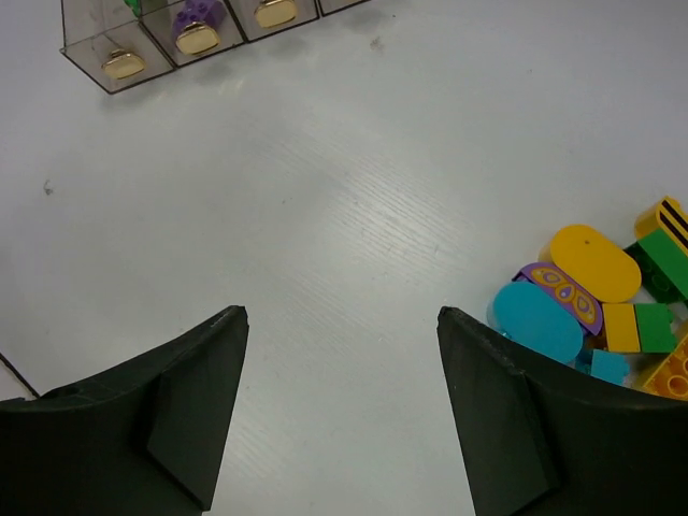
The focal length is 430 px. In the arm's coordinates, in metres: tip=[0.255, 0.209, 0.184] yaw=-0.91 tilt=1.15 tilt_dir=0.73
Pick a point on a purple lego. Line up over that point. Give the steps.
Purple lego: pixel (548, 276)
Where the gripper would land: (382, 351)
Gap right in the image ≈ 0.118 m
Gap up in the image ≈ 0.045 m
Image right, in the arm's axes = (cos(yaw), sin(yaw)) = (cos(-0.91), sin(-0.91)) = (0.614, -0.790)
Image up, in the arm's axes = (-sin(yaw), cos(yaw)) = (0.790, 0.614)
Move = gap right × image right + gap up × image up = 0.118 × (0.614, -0.790) + 0.045 × (0.790, 0.614) = (0.108, -0.066) m
New position = tip + move = (0.255, 0.209) + (0.108, -0.066) = (0.363, 0.143) m
Length of the move = √(0.108² + (-0.066)²) = 0.127 m
Lined up before moving (within 0.02 m)? 0.127 ≥ 0.02, so no
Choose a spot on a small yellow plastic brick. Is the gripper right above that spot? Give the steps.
Small yellow plastic brick: pixel (668, 382)
Where the gripper would land: (382, 351)
Gap right in the image ≈ 0.183 m
Gap up in the image ≈ -0.024 m
Image right, in the arm's axes = (cos(yaw), sin(yaw)) = (cos(-0.91), sin(-0.91)) = (0.614, -0.790)
Image up, in the arm's axes = (-sin(yaw), cos(yaw)) = (0.790, 0.614)
Move = gap right × image right + gap up × image up = 0.183 × (0.614, -0.790) + (-0.024) × (0.790, 0.614) = (0.093, -0.159) m
New position = tip + move = (0.255, 0.209) + (0.093, -0.159) = (0.348, 0.050) m
Length of the move = √(0.093² + (-0.159)²) = 0.184 m
Lined up (within 0.02 m)? 0.184 ≥ 0.02, so no
